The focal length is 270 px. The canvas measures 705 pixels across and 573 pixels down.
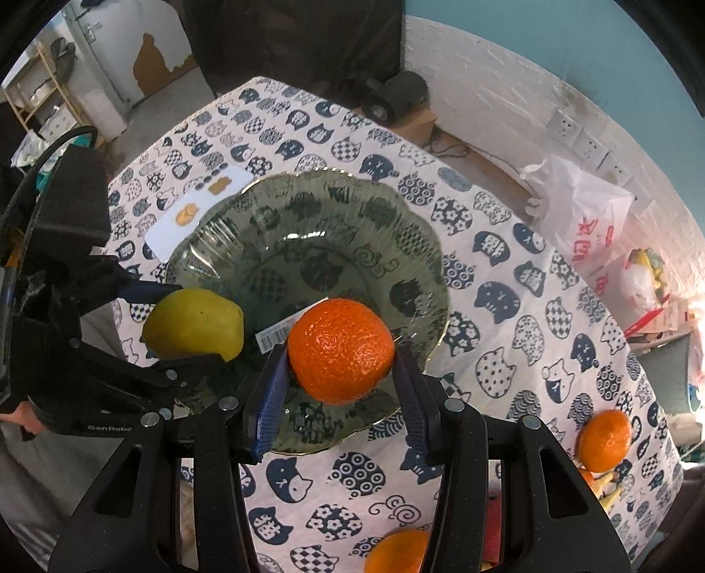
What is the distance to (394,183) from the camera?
0.274 metres

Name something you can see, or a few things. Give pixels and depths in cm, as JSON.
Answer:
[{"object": "orange", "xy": [339, 350], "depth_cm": 10.1}]

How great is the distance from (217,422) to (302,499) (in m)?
0.153

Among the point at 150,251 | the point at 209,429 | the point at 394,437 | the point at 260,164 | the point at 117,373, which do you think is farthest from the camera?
the point at 260,164

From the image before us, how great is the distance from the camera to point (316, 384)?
10.1 cm

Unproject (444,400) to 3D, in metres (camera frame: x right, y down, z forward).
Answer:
(0.033, 0.036, 0.076)

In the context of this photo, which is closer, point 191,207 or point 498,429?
point 498,429

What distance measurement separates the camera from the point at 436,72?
1.970ft

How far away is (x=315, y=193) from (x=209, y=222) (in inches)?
4.77

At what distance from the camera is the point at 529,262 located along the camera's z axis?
0.211 m

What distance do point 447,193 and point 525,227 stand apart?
9.0 centimetres

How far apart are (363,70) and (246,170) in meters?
0.595

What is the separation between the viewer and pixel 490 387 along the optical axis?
0.180 m

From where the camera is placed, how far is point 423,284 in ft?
0.743

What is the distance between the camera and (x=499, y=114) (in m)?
0.553

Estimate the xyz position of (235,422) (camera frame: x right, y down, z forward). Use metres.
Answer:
(-0.031, 0.041, 0.069)

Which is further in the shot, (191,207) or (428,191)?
(191,207)

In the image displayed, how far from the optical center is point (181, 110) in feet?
3.823
